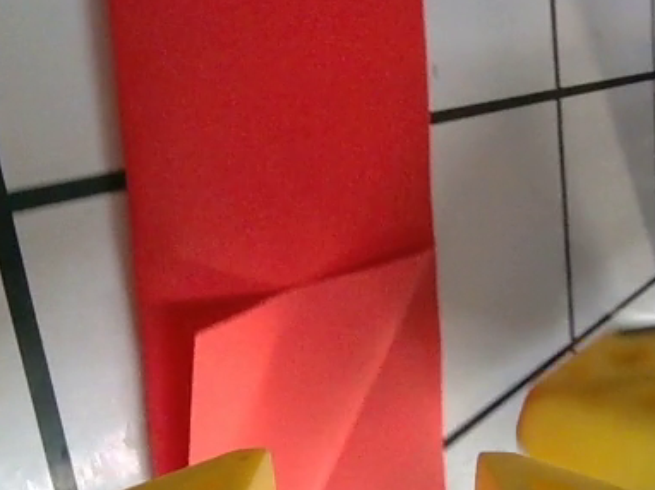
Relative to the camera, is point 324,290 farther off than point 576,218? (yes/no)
No.
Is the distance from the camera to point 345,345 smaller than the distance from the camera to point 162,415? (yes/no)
No.
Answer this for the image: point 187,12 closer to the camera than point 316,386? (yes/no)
Yes.
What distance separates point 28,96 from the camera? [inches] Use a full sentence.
The camera sees point 28,96 at a depth of 4.6 inches.
